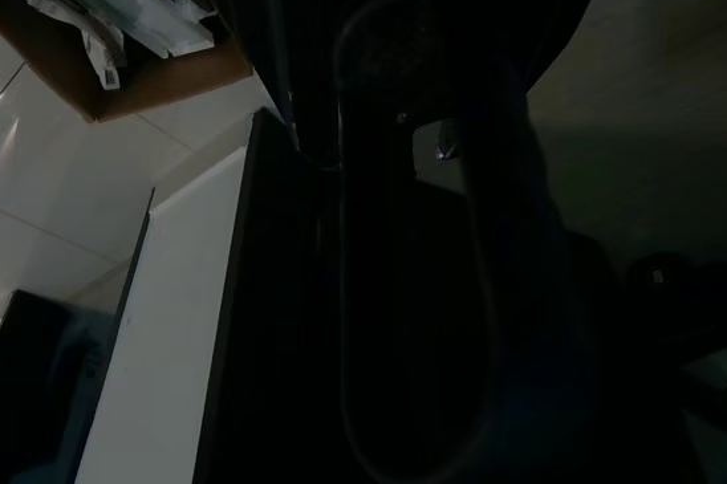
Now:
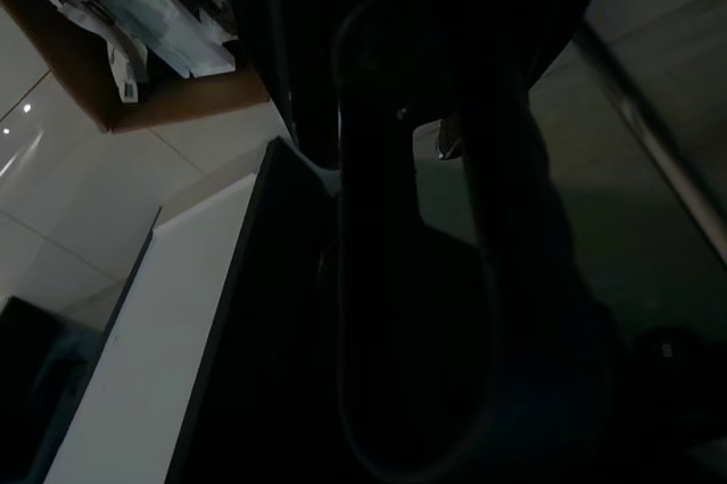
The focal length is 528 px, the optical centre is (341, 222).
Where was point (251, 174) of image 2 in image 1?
[241, 147]
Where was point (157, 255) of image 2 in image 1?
[156, 236]
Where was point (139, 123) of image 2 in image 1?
[125, 110]
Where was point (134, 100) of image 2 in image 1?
[116, 86]
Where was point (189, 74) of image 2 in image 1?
[167, 55]
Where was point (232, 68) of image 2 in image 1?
[211, 44]
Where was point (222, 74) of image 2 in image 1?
[201, 52]
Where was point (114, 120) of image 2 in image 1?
[99, 109]
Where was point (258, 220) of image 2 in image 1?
[253, 194]
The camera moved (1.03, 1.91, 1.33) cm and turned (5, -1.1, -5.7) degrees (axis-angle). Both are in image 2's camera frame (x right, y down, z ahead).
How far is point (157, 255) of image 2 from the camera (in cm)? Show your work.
Match in image 1: (156, 236)
Lens distortion: small
Without the rotation = (156, 236) rotated by (-5, 1.1, 5.7) degrees = (164, 264)
Disparity in y = 264 - 255 = 9 px, too small to triangulate
Depth by eye ≈ 98.8 cm
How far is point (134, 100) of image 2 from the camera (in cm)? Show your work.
Match in image 1: (116, 86)
Lens distortion: small
Without the rotation = (116, 86) rotated by (-5, 1.1, 5.7) degrees = (144, 115)
Disparity in y = 115 - 100 = 15 px
Pixels from centre = 115 - 222 = -107 px
Depth = (focal length * move down - pixels from centre * move ahead) / disparity = (528 * 1.91 - (-107) * 1.33) / 15 = (1008.48 - (-142.31)) / 15 = 1150.79 / 15 = 76.7 cm
